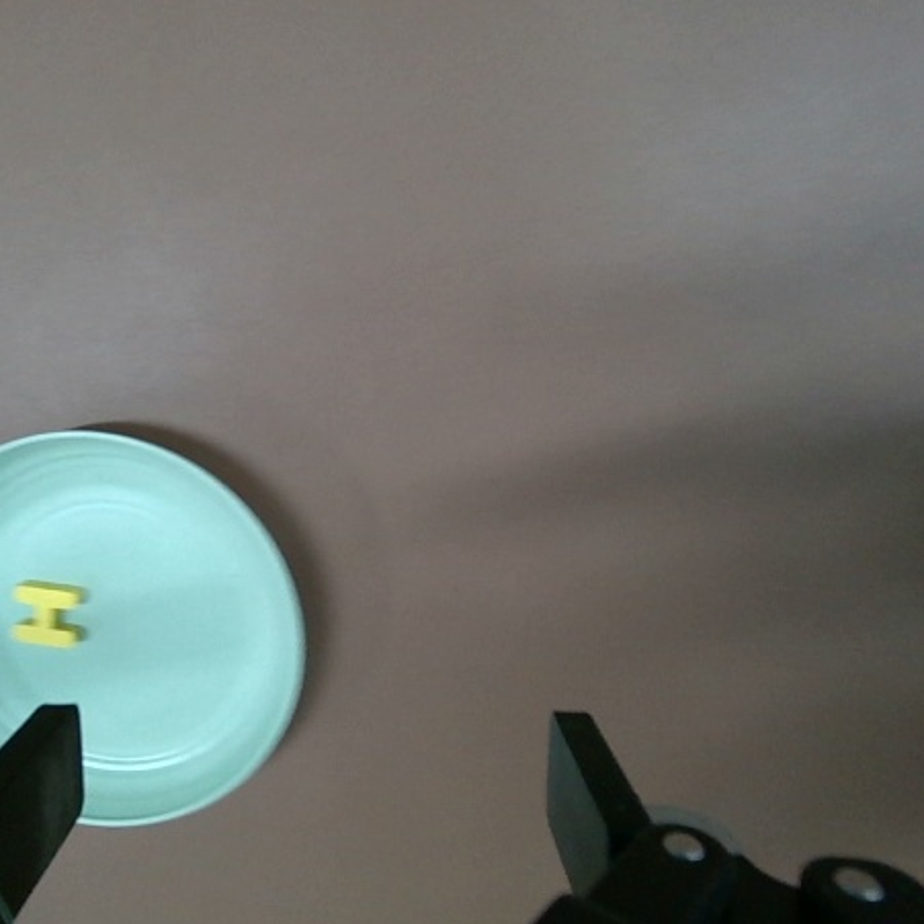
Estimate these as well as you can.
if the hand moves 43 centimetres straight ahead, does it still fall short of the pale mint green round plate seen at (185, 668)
no
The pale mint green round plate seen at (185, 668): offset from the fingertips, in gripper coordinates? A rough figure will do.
8 centimetres to the left, 7 centimetres down, 23 centimetres forward
